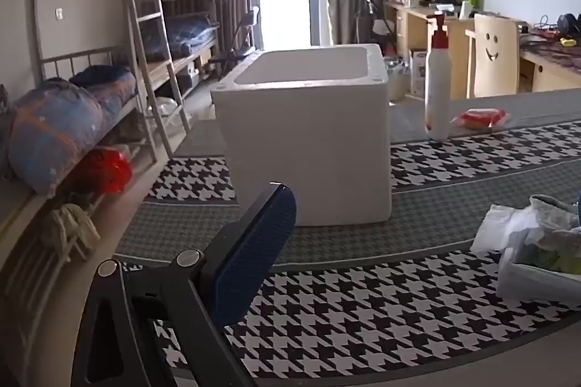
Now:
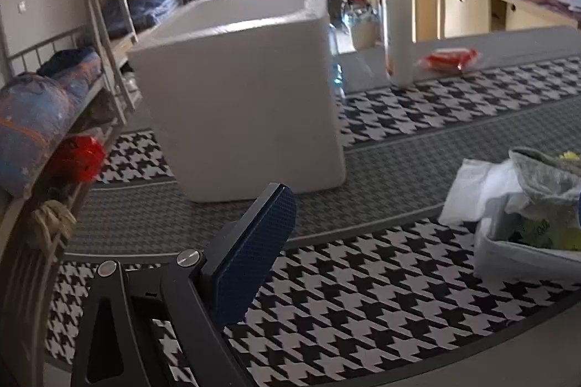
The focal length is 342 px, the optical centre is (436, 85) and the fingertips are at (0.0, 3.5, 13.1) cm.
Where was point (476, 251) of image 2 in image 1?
[499, 274]
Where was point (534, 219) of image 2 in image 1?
[548, 249]
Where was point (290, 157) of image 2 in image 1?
[347, 194]
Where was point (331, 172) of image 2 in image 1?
[380, 209]
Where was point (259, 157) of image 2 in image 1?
[320, 191]
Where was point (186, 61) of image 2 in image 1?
[266, 106]
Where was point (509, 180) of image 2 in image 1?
[529, 219]
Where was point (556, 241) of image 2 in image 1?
[564, 268]
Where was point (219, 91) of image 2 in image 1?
[292, 134]
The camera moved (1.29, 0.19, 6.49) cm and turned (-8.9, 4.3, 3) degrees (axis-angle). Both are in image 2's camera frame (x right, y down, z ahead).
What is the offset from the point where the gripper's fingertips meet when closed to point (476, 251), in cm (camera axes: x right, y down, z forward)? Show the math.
Match in image 1: (499, 274)
Lens distortion: too large to triangulate
Estimated depth ≈ 20.3 cm
Right of the camera ≈ 2.6 cm
Down from the camera ≈ 10.8 cm
Offset = (right, down, depth) - fingertips = (2.6, 10.8, 20.3) - (0.0, 3.5, 13.1) = (2.6, 7.3, 7.2) cm
Between the fingers? no
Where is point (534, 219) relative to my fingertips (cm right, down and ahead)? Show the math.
Match in image 1: (548, 249)
Lens distortion: too large to triangulate
Estimated depth ≈ 21.1 cm
Right of the camera ≈ 6.6 cm
Down from the camera ≈ 9.0 cm
Offset = (right, down, depth) - fingertips = (6.6, 9.0, 21.1) - (0.0, 3.5, 13.1) = (6.6, 5.5, 8.0) cm
Between the fingers? no
